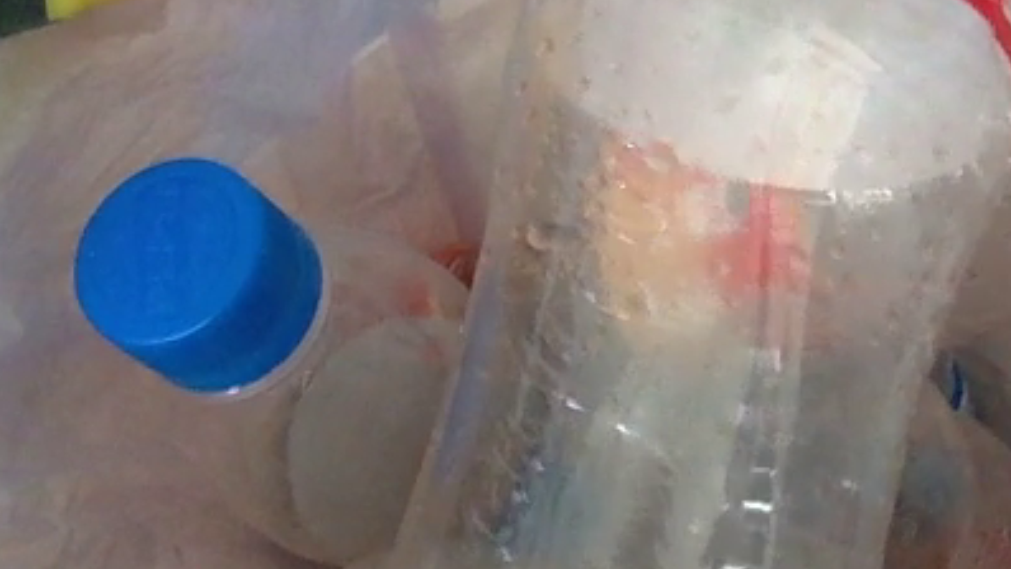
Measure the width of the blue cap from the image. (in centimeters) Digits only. 3.3
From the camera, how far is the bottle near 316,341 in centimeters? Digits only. 14.7
